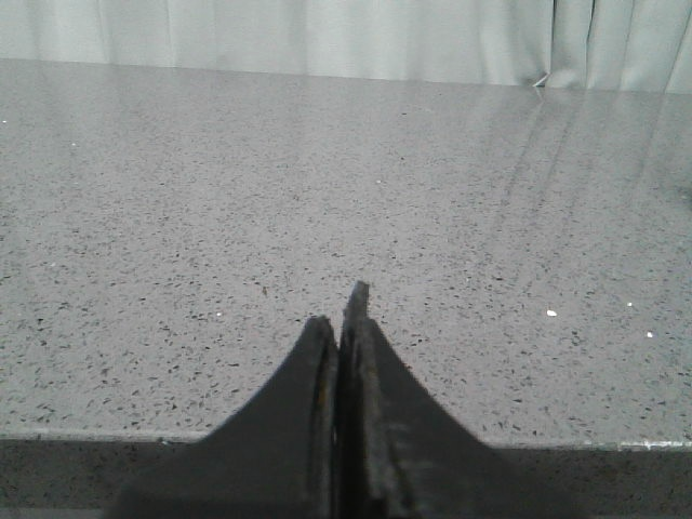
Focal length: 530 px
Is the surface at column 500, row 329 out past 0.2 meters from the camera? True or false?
True
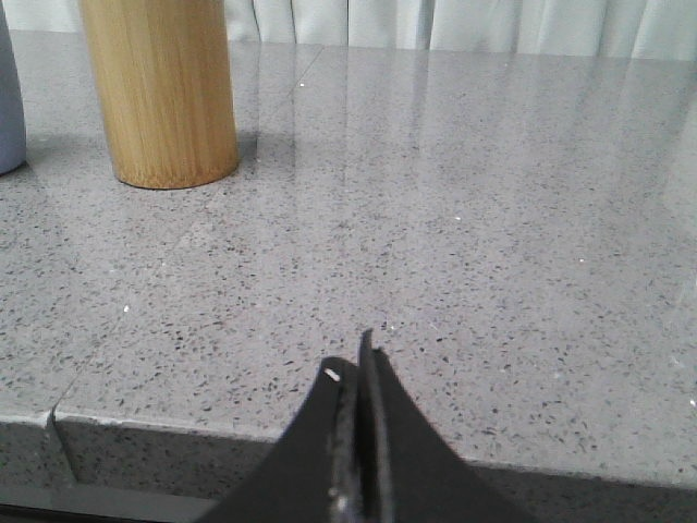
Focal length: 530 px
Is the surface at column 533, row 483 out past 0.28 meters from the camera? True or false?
False
